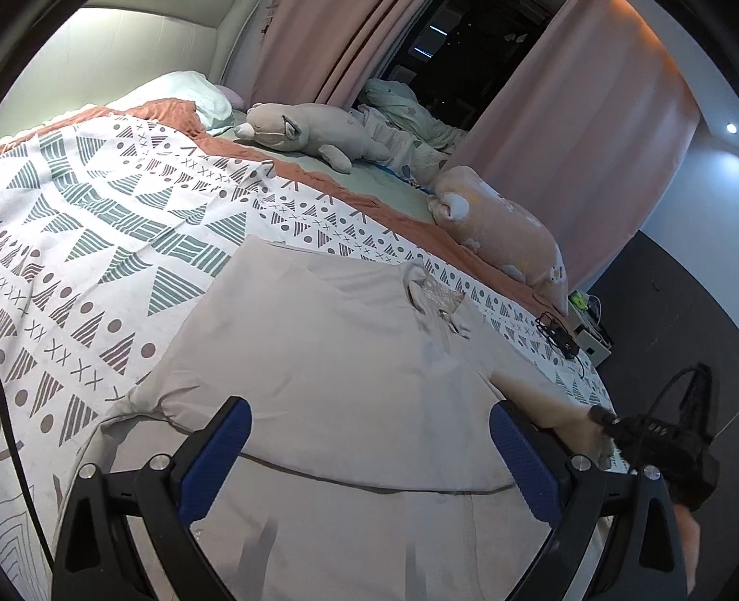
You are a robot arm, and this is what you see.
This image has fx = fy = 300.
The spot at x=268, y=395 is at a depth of 23.2 cm.
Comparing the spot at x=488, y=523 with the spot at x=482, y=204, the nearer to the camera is the spot at x=488, y=523.
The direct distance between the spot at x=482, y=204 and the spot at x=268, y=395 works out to 86.3 cm.
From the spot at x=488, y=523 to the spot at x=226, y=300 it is 35.7 cm.
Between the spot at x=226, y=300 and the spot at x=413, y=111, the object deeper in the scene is the spot at x=413, y=111.
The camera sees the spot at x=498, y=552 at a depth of 19.3 cm.
